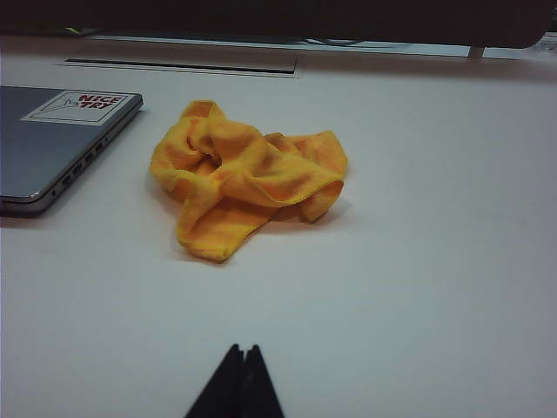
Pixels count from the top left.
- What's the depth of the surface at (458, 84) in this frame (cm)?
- That's 59.6cm.
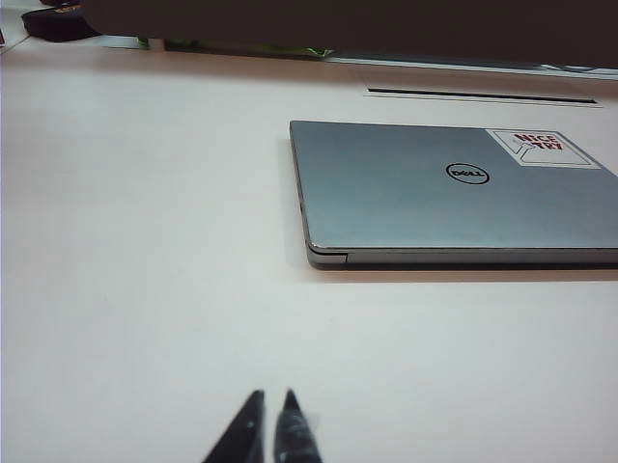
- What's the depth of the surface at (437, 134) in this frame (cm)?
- That's 48.4cm.
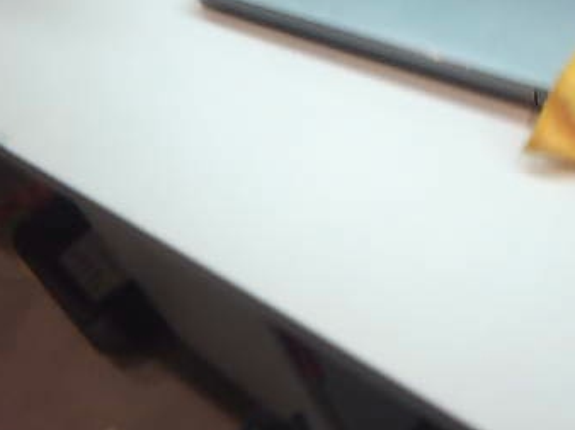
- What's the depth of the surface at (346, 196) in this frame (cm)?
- That's 42.1cm.
